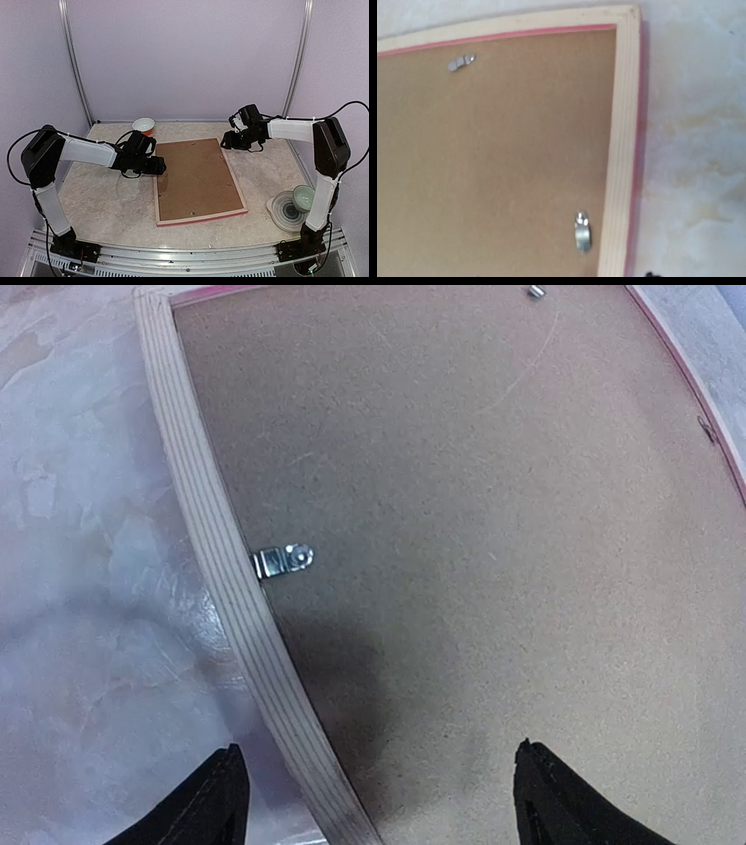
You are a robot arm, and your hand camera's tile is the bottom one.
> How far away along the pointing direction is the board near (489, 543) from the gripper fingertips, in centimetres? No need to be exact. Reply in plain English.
In the pointing direction, the distance still to close between the jaws and the board near (489, 543) is 7cm.
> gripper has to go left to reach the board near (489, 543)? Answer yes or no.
No
